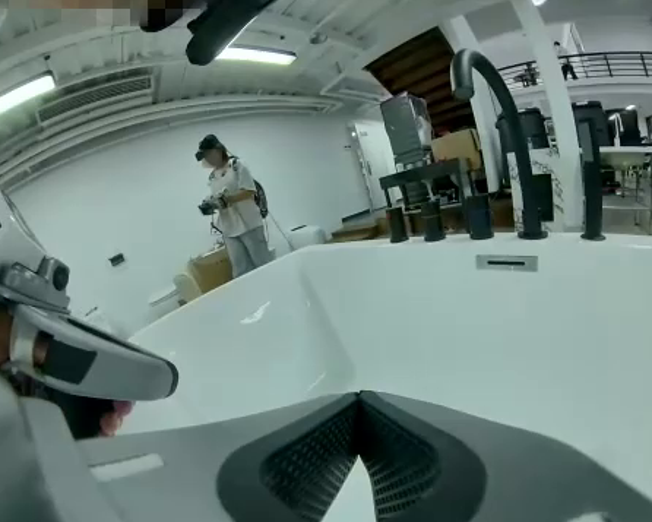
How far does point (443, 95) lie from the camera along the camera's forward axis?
2.992 metres

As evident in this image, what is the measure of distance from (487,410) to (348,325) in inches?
18.85

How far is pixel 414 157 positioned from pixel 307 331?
2888 mm

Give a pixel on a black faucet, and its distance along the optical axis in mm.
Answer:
[515, 133], 257 mm

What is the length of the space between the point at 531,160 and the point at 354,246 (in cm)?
192.0

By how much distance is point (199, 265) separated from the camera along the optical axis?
7.067 feet

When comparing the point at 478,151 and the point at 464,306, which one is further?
the point at 478,151

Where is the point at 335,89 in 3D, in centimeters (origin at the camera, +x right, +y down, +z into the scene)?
(7.7, -287.3, 328.8)

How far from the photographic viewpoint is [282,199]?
3.583 m

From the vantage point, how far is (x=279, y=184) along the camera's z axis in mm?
3551

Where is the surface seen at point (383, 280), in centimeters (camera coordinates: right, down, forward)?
(14.8, 4.8, 55.3)

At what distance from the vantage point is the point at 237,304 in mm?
717

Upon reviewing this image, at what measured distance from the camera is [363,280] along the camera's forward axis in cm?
61.3

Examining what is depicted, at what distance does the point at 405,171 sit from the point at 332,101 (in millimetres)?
2333

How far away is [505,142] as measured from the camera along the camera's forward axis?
1996 mm

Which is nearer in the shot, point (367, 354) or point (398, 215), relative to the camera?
point (398, 215)

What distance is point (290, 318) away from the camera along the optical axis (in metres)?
0.780

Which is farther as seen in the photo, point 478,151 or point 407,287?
point 478,151
